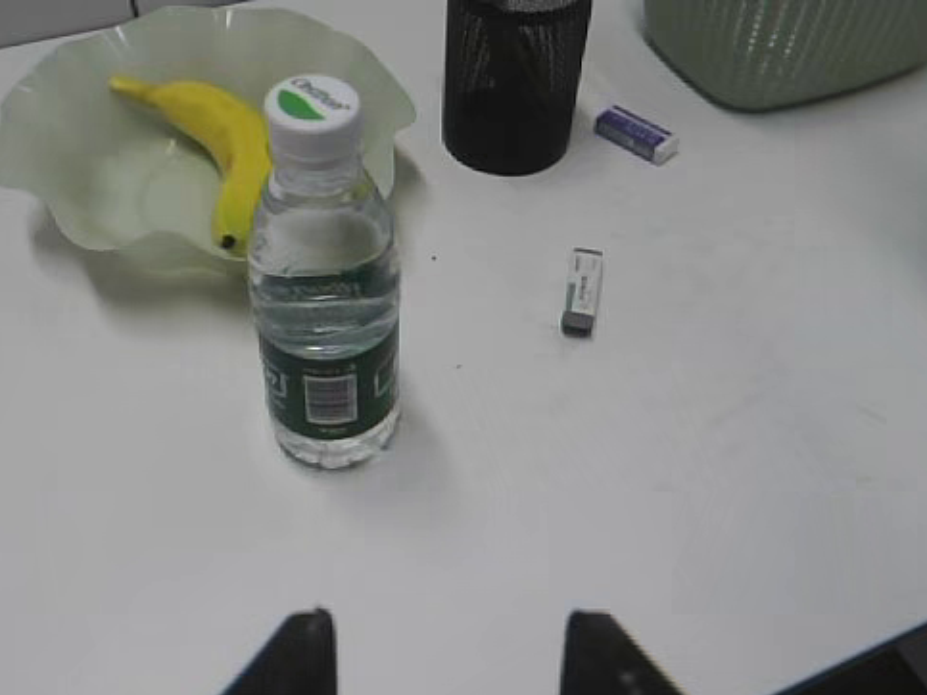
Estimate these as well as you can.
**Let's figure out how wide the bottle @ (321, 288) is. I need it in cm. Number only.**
5.5

